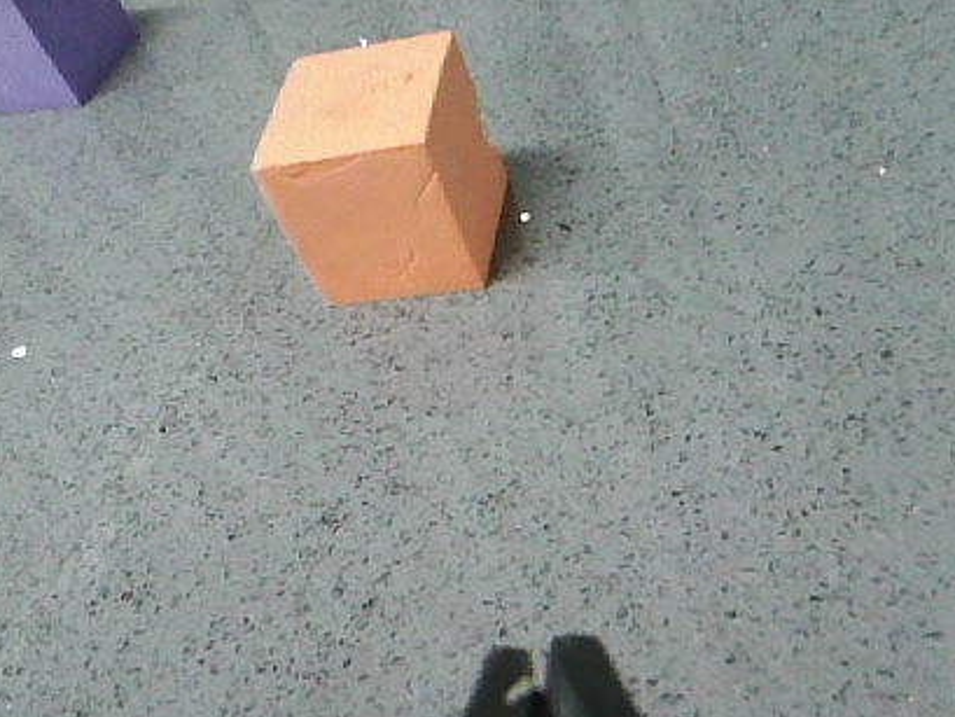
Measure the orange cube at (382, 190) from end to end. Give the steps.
True span ≈ 8.3 cm
Endpoints: (357, 49), (401, 295)
Span in pixels = √((401 − 357)² + (295 − 49)²) = 250 px
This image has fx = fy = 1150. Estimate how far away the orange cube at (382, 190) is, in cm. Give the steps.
Depth = focal length × true span / span in pixels = 1150 × 8.3 / 250 = 38.2 cm
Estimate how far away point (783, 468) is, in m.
0.31
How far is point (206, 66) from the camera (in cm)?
54.7
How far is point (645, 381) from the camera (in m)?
0.34
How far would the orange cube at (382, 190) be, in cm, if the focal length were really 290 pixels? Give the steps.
Depth = focal length × true span / span in pixels = 290 × 8.3 / 250 = 9.6 cm
